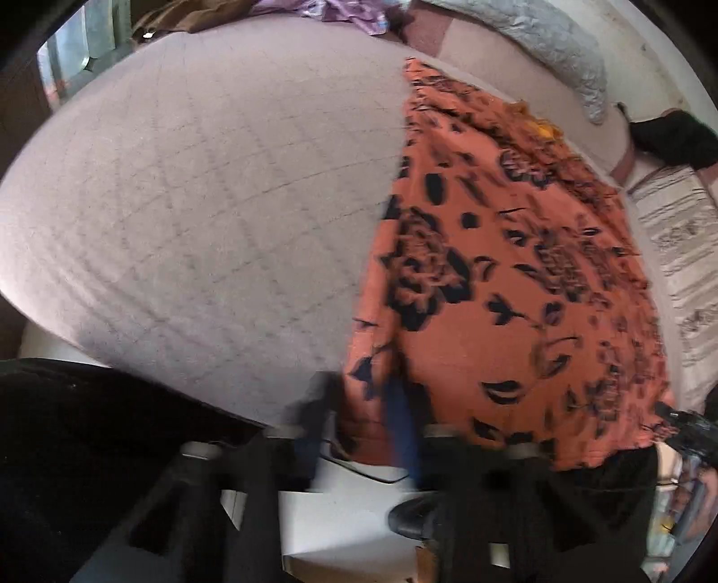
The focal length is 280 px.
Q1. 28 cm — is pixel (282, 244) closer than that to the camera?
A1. yep

